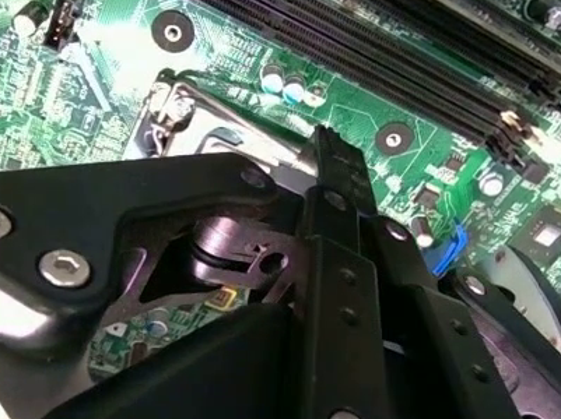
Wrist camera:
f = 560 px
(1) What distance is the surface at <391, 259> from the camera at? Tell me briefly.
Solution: From the viewpoint of this photo, the surface at <391, 259> is 0.117 metres away.
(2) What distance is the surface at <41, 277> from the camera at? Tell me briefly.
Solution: From the viewpoint of this photo, the surface at <41, 277> is 0.069 metres away.
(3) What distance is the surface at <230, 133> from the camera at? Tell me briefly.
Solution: From the viewpoint of this photo, the surface at <230, 133> is 0.171 metres away.
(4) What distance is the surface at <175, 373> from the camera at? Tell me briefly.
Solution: From the viewpoint of this photo, the surface at <175, 373> is 0.071 metres away.
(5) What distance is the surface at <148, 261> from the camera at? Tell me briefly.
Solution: From the viewpoint of this photo, the surface at <148, 261> is 0.101 metres away.
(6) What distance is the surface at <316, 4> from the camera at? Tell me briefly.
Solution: From the viewpoint of this photo, the surface at <316, 4> is 0.149 metres away.
